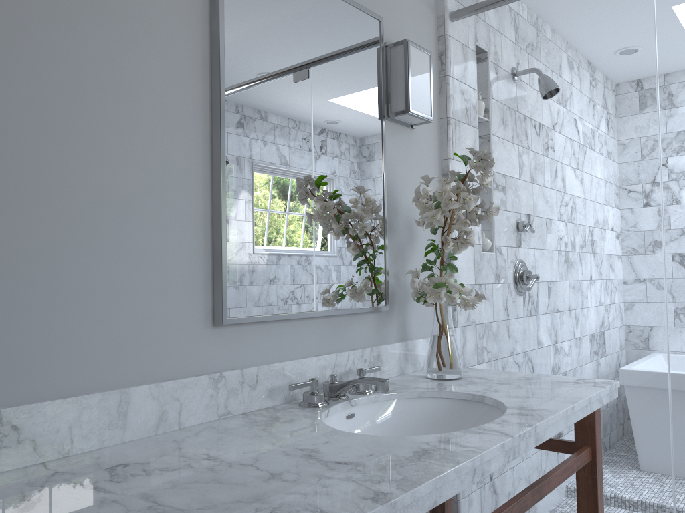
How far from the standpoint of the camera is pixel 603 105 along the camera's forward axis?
6.47m

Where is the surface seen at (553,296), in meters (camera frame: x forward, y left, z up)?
(5.19, -1.85, -0.35)

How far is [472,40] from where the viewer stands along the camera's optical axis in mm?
6179

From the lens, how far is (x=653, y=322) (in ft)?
18.2

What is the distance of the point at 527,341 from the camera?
4.92m

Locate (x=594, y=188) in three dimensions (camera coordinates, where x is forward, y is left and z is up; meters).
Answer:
(5.97, -2.54, 0.68)

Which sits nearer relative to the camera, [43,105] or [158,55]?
[43,105]

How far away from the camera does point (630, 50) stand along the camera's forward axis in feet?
20.4

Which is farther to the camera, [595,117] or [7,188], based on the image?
[595,117]

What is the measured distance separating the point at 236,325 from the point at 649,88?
645 centimetres

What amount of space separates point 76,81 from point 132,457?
29.2 inches

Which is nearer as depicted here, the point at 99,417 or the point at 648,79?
the point at 99,417

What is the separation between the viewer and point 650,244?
19.1 feet

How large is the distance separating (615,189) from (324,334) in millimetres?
5416

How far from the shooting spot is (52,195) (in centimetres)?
114

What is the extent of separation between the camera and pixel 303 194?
165cm

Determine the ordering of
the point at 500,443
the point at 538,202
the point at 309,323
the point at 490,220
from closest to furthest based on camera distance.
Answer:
the point at 500,443 < the point at 309,323 < the point at 490,220 < the point at 538,202

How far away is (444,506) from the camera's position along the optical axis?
2.03 meters

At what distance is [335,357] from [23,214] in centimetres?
93

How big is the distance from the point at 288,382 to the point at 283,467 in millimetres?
551

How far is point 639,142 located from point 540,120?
1.25 metres

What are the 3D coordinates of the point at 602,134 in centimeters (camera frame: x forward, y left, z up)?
(632, -277, 130)

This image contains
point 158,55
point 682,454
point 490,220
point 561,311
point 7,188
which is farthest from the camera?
point 561,311
